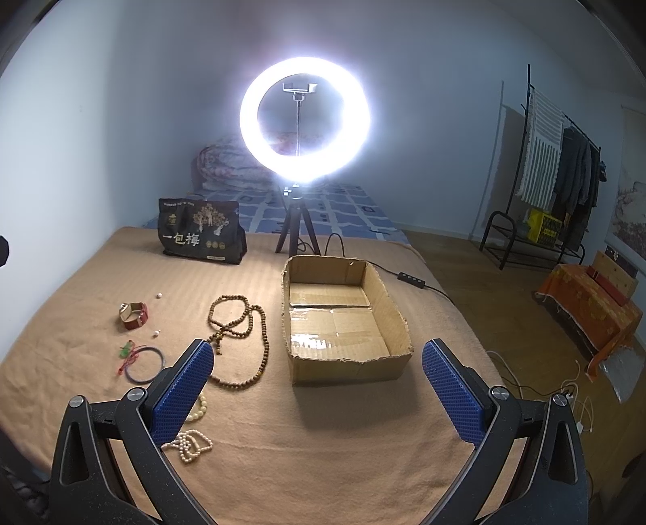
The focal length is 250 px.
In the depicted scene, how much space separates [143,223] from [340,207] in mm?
856

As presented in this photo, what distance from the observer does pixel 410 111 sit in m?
1.439

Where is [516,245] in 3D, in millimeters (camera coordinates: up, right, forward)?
(218, 1858, 1776)

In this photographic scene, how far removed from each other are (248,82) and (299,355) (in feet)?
5.455

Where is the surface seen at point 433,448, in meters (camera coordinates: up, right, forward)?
(-0.227, 0.146, 0.227)

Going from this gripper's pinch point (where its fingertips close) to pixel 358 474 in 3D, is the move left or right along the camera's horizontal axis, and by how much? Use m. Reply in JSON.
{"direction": "right", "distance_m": 0.044}

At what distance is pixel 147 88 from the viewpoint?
0.561m

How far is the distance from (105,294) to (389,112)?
184.3cm

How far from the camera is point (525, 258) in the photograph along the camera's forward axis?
170.3 centimetres

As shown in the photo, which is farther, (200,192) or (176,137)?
(200,192)

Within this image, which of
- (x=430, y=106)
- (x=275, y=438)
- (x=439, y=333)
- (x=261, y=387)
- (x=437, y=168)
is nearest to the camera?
(x=275, y=438)

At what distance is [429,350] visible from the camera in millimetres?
98

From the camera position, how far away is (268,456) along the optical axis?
0.710 ft

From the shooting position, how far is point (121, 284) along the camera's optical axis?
16.91 inches

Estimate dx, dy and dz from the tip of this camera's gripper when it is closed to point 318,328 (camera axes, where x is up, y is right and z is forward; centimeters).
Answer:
(-6.2, 0.0, 27.6)

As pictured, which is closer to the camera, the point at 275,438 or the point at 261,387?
the point at 275,438

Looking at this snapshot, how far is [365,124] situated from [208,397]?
52.0 cm

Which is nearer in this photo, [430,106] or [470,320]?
[470,320]

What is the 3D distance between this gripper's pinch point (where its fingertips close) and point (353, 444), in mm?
207

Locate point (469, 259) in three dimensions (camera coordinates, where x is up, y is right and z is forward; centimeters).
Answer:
(6.7, 111.2, 157.8)

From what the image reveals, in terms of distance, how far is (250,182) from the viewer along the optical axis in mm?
1210

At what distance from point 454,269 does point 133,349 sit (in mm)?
1626

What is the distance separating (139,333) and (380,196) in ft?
5.826

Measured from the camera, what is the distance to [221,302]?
1.437 ft

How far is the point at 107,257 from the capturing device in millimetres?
505

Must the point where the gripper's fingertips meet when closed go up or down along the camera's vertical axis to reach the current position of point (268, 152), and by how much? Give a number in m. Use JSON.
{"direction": "up", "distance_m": 0.276}

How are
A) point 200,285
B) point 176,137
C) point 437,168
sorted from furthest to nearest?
point 437,168 > point 176,137 > point 200,285
